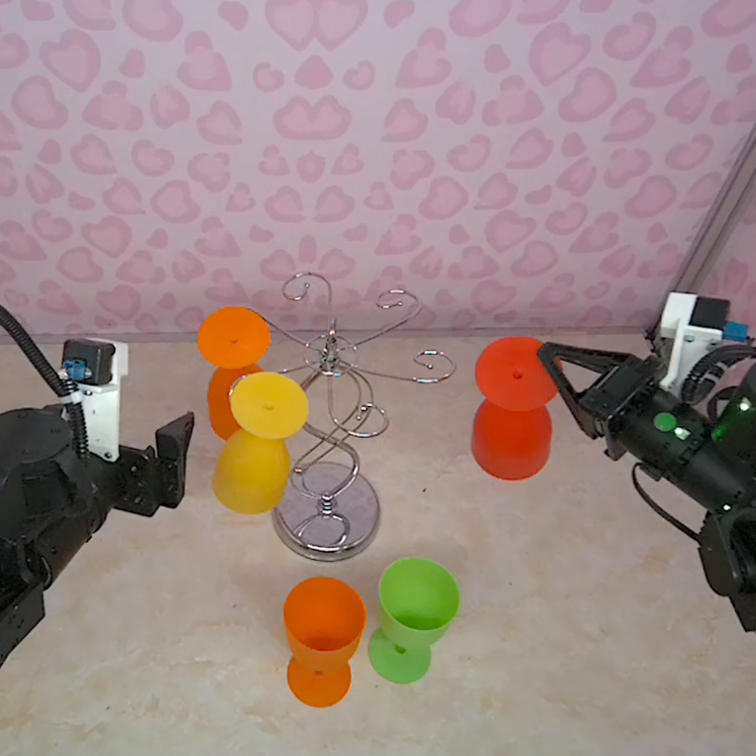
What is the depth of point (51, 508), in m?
0.484
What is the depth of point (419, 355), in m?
0.743
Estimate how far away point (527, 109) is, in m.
0.971
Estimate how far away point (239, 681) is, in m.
0.875
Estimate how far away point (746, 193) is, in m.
1.029
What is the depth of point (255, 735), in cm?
83.7
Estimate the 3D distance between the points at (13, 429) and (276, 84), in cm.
65.6
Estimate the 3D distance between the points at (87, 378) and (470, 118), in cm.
69.3
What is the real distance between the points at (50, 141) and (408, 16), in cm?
48.8
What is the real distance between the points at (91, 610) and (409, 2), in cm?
83.5
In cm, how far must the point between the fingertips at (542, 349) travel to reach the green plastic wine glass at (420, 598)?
32.0
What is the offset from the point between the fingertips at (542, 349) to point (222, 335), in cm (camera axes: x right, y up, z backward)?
-29.4, 2.2, -10.9
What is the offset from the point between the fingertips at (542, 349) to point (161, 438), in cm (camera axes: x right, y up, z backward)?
-33.1, -7.6, 7.5
